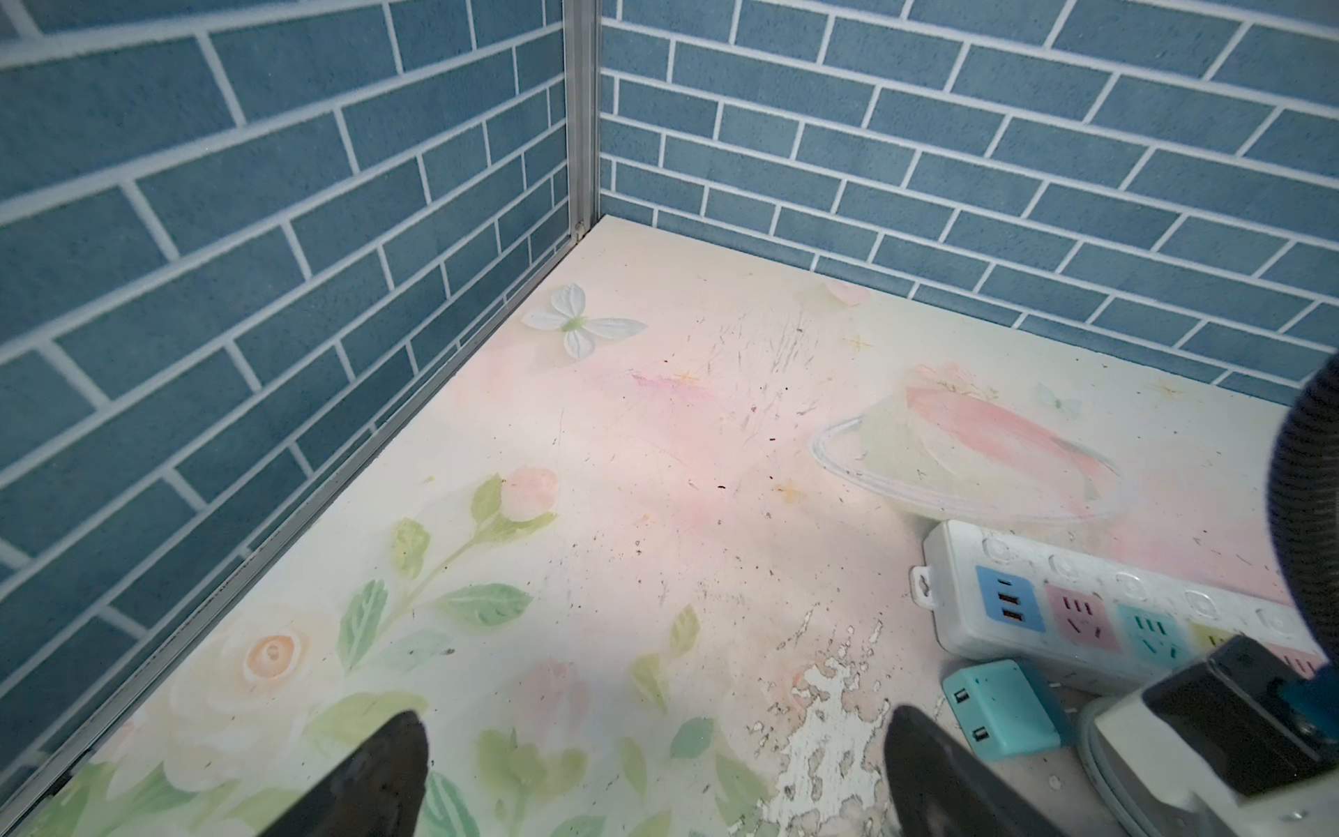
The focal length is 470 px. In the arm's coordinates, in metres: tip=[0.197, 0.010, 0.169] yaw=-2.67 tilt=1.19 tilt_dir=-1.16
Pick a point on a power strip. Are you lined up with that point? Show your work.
Power strip: at (1086, 579)
Where the gripper would land, going straight down: (607, 811)
Error right in the image: about 0.298 m
Error up in the image: about 0.111 m
Image right, in the arm's axes = (cos(yaw), sin(yaw)) = (cos(-2.67), sin(-2.67)) = (-0.891, -0.454)
Image up, in the arm's axes = (-sin(yaw), cos(yaw)) = (0.454, -0.891)
Move = error right * image right + error up * image up = 0.298 * (-0.891, -0.454) + 0.111 * (0.454, -0.891) = (-0.215, -0.234) m
Target = tip + move = (0.197, 0.010) + (-0.215, -0.234) = (-0.018, -0.224) m
Length of the move = sqrt((-0.215)^2 + (-0.234)^2) = 0.318 m
Lined up (within 0.02 m)? 0.318 >= 0.02, so no
